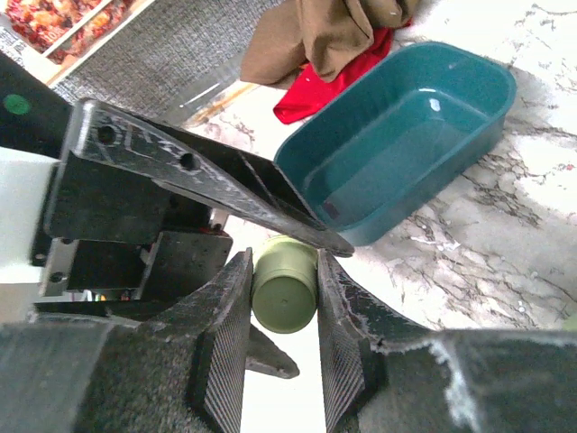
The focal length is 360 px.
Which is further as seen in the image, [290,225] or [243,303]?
[290,225]

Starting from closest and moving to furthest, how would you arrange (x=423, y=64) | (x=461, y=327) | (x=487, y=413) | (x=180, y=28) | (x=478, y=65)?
(x=487, y=413), (x=461, y=327), (x=478, y=65), (x=423, y=64), (x=180, y=28)

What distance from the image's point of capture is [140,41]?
621mm

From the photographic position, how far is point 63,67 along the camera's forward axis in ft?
1.647

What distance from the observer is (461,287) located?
0.322 metres

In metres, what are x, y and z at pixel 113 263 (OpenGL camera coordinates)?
(-0.093, -0.024, -0.184)

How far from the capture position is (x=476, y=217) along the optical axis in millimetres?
346

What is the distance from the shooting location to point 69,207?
0.149 metres

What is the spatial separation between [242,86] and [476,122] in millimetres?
408

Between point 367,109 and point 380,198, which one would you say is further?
point 367,109

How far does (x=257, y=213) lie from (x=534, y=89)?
15.50 inches

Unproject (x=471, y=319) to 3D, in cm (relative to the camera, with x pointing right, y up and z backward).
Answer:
(15.8, -8.8, -30.5)

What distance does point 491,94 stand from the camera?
366 millimetres

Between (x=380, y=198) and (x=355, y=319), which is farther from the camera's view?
(x=380, y=198)

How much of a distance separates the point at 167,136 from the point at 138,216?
48 millimetres

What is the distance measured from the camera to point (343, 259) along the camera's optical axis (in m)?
0.391

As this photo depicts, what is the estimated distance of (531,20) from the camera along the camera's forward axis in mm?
434

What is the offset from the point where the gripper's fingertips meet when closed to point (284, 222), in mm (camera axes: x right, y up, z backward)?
(3, 16, -3)

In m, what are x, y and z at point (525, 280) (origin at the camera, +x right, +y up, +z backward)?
(0.202, -0.053, -0.302)

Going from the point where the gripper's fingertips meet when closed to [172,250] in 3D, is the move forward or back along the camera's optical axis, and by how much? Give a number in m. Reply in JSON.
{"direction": "forward", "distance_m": 0.041}

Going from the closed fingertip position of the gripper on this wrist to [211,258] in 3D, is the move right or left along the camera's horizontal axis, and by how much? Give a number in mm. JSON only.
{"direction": "left", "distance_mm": 41}

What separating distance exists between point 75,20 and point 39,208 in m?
0.447

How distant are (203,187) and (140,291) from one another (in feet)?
0.252

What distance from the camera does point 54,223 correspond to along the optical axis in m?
0.147

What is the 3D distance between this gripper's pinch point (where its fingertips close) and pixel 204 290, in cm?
5.5

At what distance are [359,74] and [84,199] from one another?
43.1 cm

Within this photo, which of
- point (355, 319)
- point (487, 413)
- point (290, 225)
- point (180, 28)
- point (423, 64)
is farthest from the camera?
point (180, 28)
